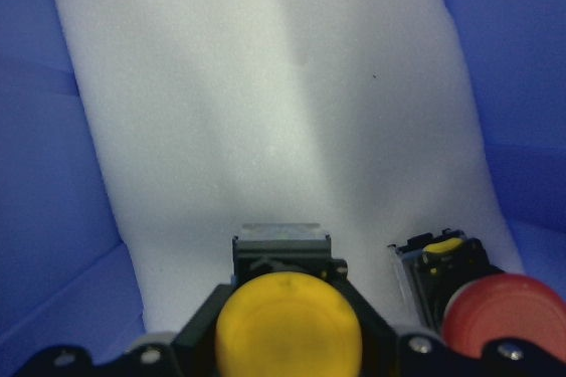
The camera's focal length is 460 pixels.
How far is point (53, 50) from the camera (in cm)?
21.1
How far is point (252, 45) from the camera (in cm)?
21.9
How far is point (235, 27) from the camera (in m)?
0.220
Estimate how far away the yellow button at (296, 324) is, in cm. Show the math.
Physical size ~ 3.6 cm
Opposite edges: (217, 324), (359, 324)
Size in pixels = 359 - 217 = 142 px
Distance = focal length * physical size / size in pixels = 460 * 3.6 / 142 = 11.7 cm
